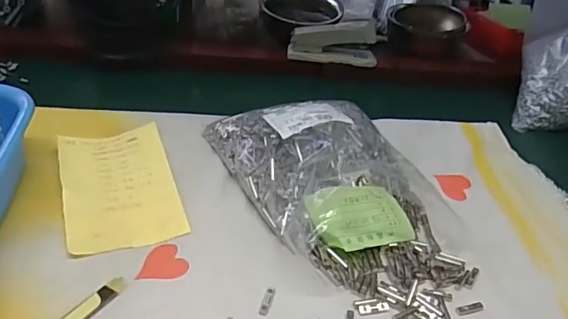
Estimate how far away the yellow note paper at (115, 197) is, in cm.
44.8
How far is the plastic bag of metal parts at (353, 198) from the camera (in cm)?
46.1
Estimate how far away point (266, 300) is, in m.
0.368
